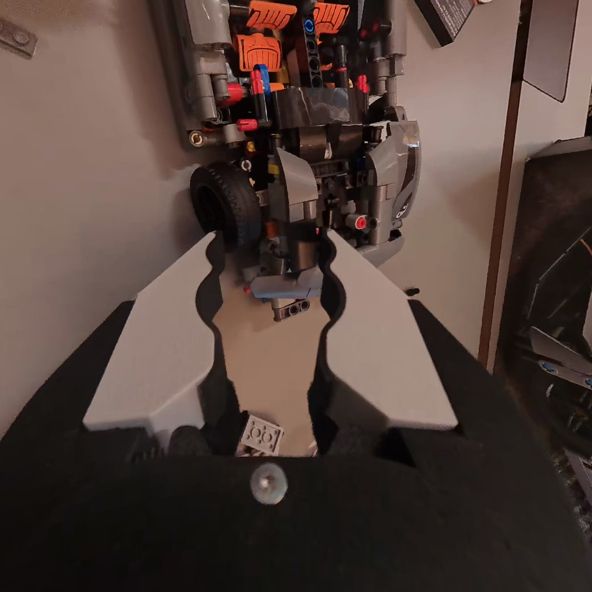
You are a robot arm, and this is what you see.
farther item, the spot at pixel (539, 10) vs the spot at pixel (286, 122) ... The spot at pixel (539, 10).
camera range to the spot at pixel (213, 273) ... 10.1 centimeters.
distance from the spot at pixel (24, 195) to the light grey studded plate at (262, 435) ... 18.0 centimeters.
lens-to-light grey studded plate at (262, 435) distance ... 20.8 centimeters.
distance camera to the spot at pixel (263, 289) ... 16.2 centimeters.
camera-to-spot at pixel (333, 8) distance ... 14.0 centimeters.
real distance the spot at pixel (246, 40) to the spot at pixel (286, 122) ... 4.1 centimeters.
